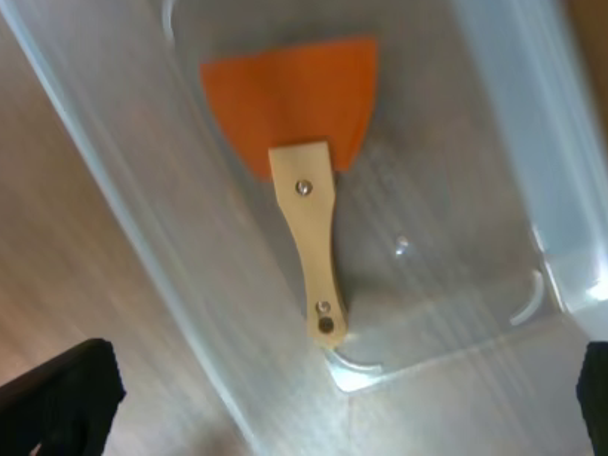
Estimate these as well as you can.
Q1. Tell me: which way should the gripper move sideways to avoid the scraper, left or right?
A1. right

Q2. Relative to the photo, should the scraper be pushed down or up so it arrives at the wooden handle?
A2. down

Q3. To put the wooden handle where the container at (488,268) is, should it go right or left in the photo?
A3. right

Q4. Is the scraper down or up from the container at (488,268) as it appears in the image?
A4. up

